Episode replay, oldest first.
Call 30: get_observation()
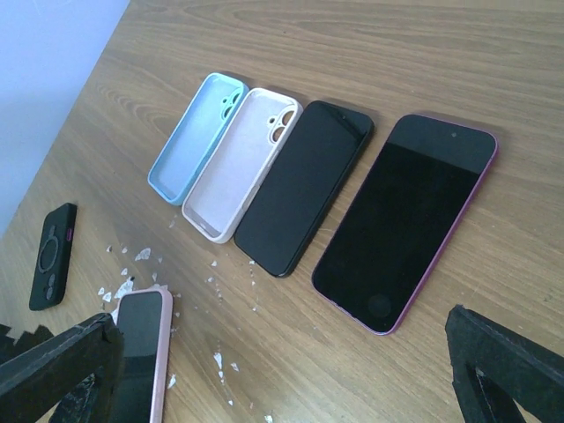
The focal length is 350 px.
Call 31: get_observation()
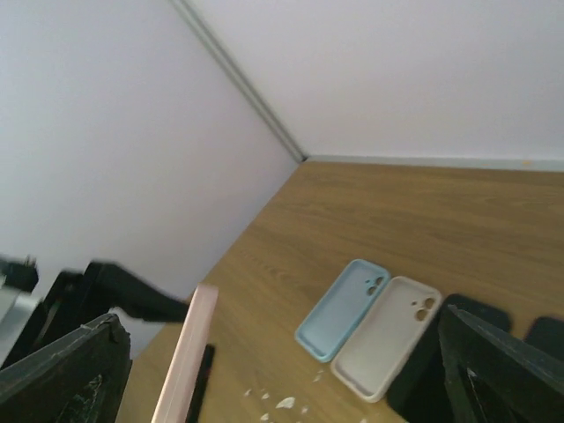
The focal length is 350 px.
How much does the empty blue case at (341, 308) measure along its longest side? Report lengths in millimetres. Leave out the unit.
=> 154
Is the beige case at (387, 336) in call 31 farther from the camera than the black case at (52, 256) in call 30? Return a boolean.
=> false
